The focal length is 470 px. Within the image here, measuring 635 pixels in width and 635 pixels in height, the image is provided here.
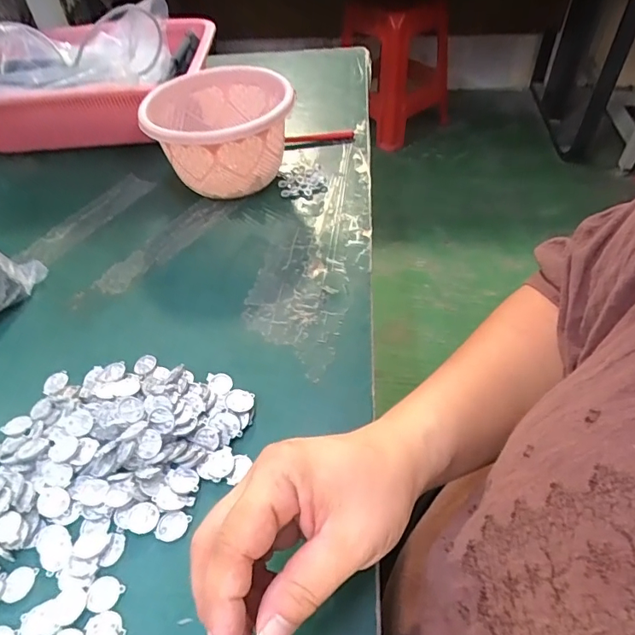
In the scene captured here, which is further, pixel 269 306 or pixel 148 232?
pixel 148 232

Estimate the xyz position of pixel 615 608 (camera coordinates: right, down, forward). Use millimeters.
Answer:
(89, 87, 142)

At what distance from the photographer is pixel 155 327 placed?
1.251ft

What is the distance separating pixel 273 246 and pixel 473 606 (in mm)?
319

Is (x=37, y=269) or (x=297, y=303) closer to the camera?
(x=297, y=303)

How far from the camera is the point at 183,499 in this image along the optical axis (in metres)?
0.28

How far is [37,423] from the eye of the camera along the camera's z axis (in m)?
0.33

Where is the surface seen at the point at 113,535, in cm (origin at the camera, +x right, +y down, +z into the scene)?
(-11.8, 12.6, 27.4)

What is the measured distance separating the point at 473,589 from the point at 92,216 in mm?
467

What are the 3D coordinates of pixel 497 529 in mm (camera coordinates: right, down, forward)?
(74, 88, 196)

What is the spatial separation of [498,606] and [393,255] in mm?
1336

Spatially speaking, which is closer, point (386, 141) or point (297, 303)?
point (297, 303)

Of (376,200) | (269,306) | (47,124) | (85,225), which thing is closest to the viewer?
(269,306)

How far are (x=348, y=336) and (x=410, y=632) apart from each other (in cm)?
19.0

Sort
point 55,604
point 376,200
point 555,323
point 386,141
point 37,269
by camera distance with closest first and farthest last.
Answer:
point 55,604 < point 555,323 < point 37,269 < point 376,200 < point 386,141

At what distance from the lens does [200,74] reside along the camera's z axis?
487 millimetres

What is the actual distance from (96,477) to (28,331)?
0.17 m

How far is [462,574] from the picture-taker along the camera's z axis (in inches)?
8.27

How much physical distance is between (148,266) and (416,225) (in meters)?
1.31

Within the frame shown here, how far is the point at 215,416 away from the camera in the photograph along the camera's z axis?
12.34 inches

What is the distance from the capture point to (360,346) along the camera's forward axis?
1.169 feet

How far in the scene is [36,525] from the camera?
0.28 m

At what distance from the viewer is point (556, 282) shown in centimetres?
31.0
